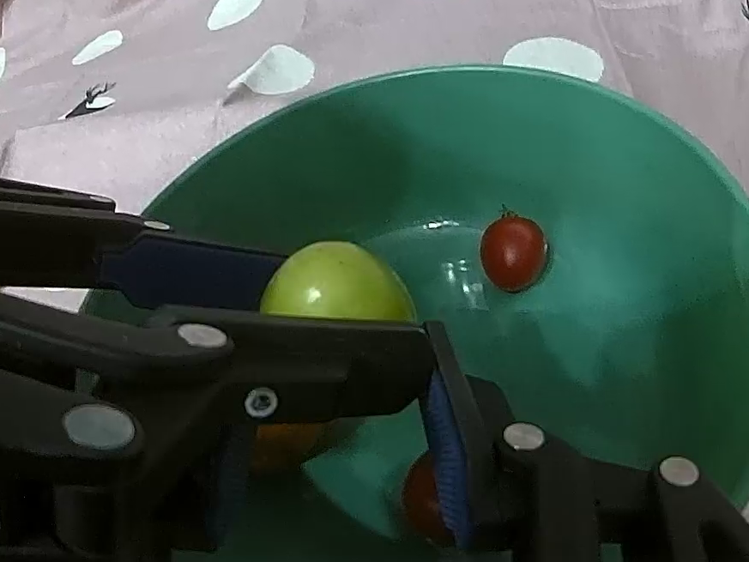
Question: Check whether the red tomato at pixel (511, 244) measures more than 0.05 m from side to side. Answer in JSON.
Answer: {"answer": false}

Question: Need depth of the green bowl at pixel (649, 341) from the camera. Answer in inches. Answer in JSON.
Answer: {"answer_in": 6.3}

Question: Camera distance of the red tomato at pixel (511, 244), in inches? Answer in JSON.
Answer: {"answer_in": 8.0}

